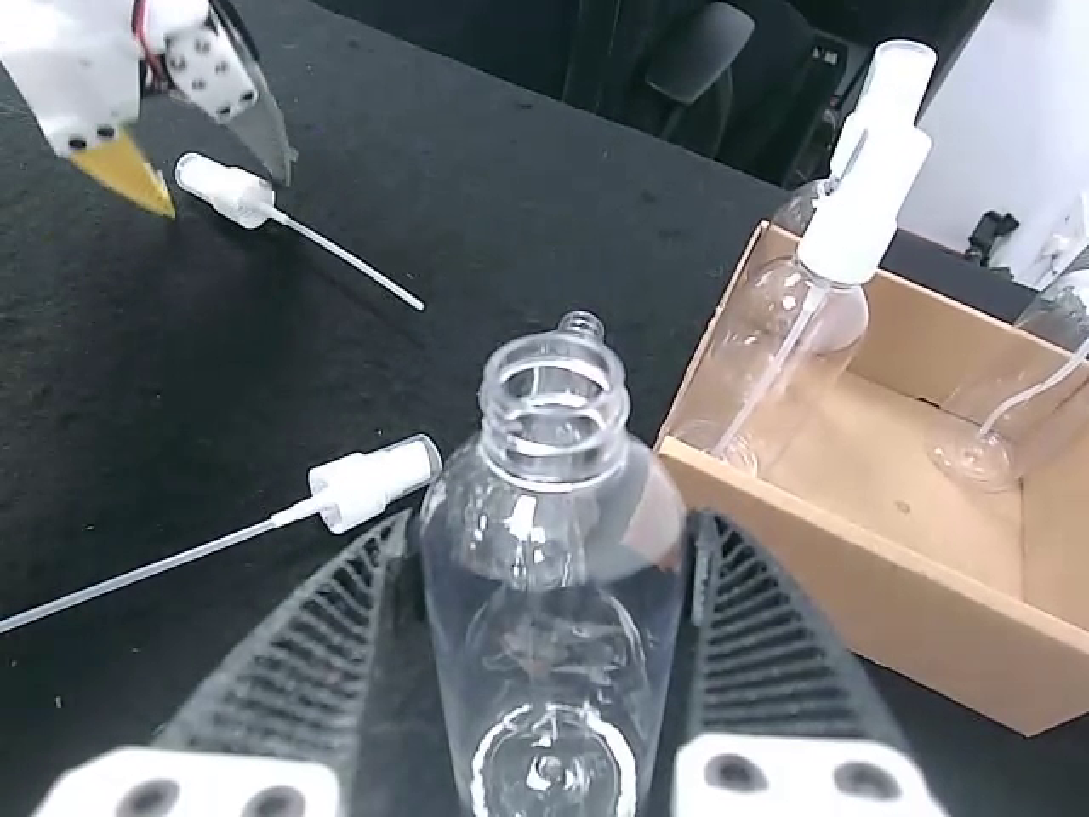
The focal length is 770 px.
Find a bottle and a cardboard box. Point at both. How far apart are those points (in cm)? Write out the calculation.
Bottle: at (553, 518), depth ≈ 11.0 cm
Cardboard box: at (946, 582), depth ≈ 23.5 cm
Offset across the image ≈ 12.8 cm
Depth offset = 23.5 − 11.0 = 12.5 cm
Total distance = √(offset across the image² + depth offset²) = √(12.8² + 12.5²) = 17.9 cm
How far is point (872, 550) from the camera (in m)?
0.237
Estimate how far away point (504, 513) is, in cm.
11.1
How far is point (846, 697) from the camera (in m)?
0.089
